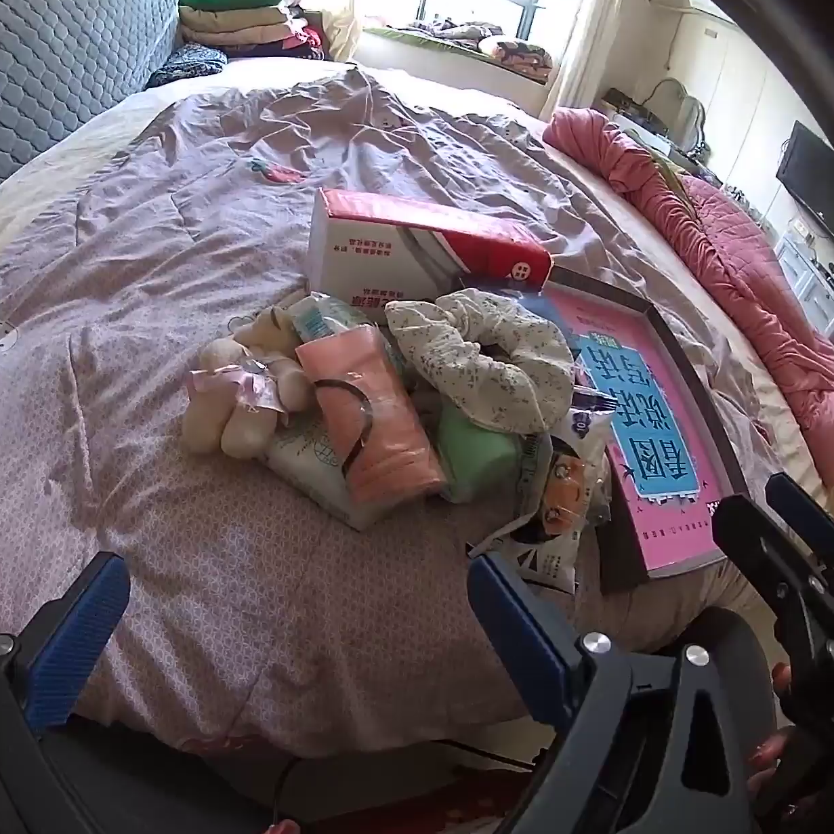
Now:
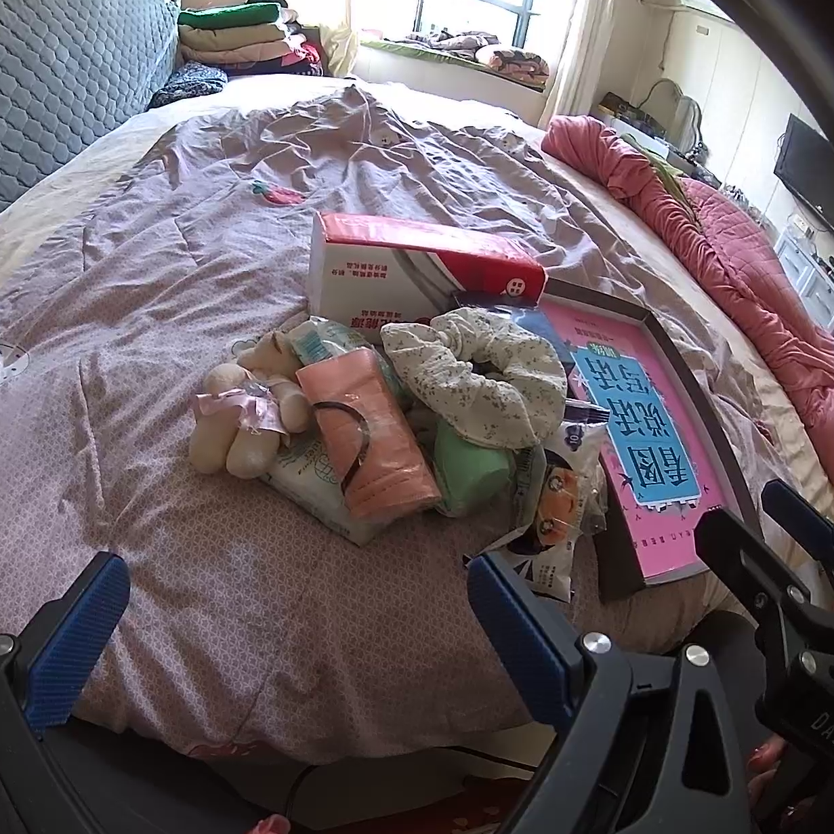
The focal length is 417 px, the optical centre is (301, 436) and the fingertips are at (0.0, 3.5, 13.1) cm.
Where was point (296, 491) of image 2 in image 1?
[294, 473]
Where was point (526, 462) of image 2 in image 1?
[531, 448]
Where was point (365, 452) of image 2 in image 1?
[368, 433]
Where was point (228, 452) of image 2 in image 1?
[223, 431]
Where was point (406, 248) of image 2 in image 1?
[411, 227]
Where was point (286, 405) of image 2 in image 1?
[285, 383]
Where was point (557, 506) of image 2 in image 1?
[563, 494]
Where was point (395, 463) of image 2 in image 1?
[399, 444]
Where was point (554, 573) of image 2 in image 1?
[559, 563]
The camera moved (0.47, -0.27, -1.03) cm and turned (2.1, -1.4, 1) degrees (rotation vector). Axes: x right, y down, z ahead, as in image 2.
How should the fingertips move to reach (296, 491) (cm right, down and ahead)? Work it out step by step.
In image 1: (294, 473)
Lens distortion: small
Without the rotation = (294, 473) rotated by (-2.1, 1.4, -1) degrees = (305, 488)
Parallax in x = 305 − 296 = 9 px, too small to triangulate
Depth by eye ≈ 22.4 cm
Right of the camera = (x − centre x) × depth ÷ focal length = (296 − 301) × 22.4 ÷ 417 = -0.3 cm
Down from the camera = (y − centre y) × depth ÷ focal length = (491 − 436) × 22.4 ÷ 417 = 3.0 cm
Offset = (right, down, depth) − fingertips = (-0.3, 3.0, 22.4) − (0.0, 3.5, 13.1) = (-0.3, -0.5, 9.3) cm
Between the fingers? no
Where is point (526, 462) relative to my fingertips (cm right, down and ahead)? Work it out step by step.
In image 1: (531, 448)
Lens distortion: too large to triangulate
Depth by eye ≈ 21.3 cm
Right of the camera ≈ 12.8 cm
Down from the camera ≈ 1.5 cm
Offset = (right, down, depth) − fingertips = (12.8, 1.5, 21.3) − (0.0, 3.5, 13.1) = (12.8, -2.0, 8.2) cm
Between the fingers? no
